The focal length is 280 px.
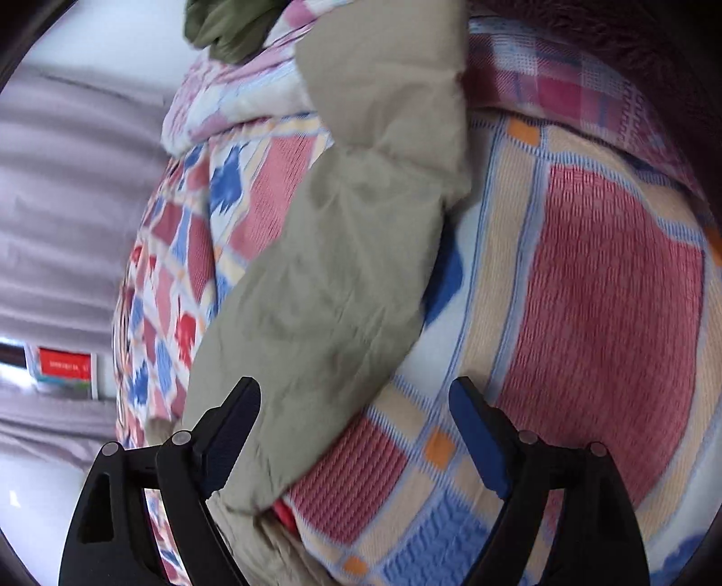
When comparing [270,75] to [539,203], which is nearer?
[539,203]

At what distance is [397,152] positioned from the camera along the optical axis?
5.14 inches

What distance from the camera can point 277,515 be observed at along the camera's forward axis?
0.189 metres

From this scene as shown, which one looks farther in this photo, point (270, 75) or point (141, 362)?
point (141, 362)

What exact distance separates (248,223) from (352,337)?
202 mm

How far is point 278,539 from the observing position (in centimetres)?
17.0

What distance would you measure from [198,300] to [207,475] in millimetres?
281

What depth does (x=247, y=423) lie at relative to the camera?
0.095 metres

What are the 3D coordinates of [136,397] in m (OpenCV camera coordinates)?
(-0.588, 0.243, 0.554)

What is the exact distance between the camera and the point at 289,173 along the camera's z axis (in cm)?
24.6

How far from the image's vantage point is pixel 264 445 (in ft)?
0.549

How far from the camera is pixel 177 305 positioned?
37.8cm

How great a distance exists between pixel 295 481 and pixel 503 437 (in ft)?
0.483

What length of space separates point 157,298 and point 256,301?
1.353 feet

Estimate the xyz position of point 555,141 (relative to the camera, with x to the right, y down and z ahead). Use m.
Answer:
(0.103, -0.085, 0.094)

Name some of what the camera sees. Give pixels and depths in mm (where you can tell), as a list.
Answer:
- sleeve [342,252]: 169 mm
- bedspread [608,293]
- red box [62,365]
- olive green garment [225,27]

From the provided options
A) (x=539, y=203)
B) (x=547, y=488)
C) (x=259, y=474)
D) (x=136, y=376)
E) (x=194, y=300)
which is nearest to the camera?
(x=547, y=488)

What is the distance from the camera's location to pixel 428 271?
0.423 feet
